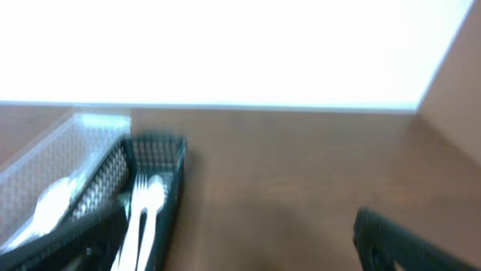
Along the gripper's pointing direction, the fork located at (140,189) lies ahead of the fingertips by 11.2 inches.
Aligning the TCP with the fork located at (140,189) requires a shift to the left.
